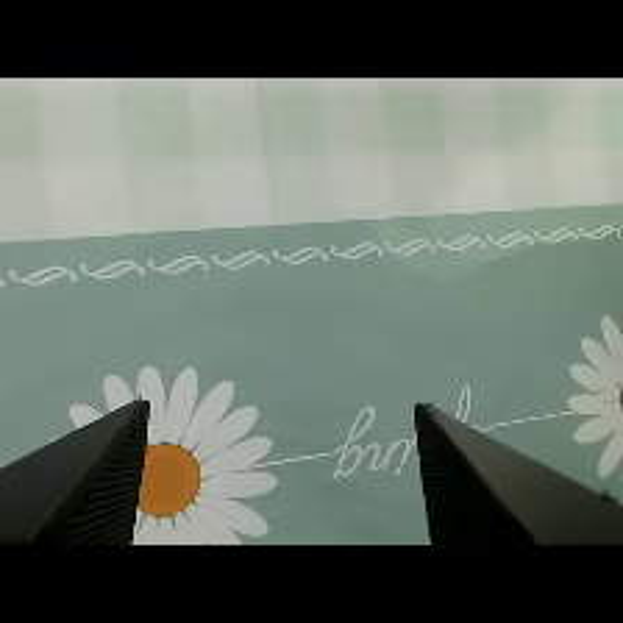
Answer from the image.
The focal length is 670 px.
Depth estimate for the spot at (x=235, y=524), please.

354 mm

Looking at this photo, is the spot at (x=171, y=109) farther from the camera than the spot at (x=582, y=443)? Answer yes or no.

no

Need depth of the spot at (x=187, y=446) from the camera.

351 mm

